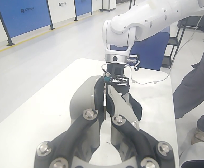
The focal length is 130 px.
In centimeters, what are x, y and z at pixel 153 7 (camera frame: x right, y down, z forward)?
(14.4, -21.6, 34.4)

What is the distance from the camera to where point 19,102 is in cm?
141.8

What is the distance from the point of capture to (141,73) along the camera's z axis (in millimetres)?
709

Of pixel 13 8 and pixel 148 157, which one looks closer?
pixel 148 157

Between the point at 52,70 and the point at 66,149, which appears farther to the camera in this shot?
the point at 52,70

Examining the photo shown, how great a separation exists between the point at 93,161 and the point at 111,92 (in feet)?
0.99

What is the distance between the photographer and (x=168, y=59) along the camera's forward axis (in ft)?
7.07

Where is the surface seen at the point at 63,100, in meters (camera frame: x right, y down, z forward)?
(-0.163, 0.070, 0.542)

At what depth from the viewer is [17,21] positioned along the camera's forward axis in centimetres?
288.6

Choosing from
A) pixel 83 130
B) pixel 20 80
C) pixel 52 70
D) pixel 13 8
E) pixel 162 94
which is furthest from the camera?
pixel 13 8

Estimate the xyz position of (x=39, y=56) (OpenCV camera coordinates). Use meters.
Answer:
(-1.170, -0.511, 2.393)

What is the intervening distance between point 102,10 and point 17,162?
290.70 inches

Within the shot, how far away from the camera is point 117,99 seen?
113 millimetres

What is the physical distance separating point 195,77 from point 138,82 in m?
0.45

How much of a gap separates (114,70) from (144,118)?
21.8 cm

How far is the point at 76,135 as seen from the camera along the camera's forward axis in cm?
7.9

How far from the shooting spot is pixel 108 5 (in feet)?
20.32

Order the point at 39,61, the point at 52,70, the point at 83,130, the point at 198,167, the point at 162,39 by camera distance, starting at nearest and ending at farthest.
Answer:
the point at 83,130 → the point at 198,167 → the point at 162,39 → the point at 52,70 → the point at 39,61

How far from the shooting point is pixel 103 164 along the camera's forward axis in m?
0.34

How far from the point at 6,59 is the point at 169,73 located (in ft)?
9.34

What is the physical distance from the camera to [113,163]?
336mm

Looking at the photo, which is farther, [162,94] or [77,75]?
[77,75]

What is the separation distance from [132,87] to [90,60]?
37.2 cm
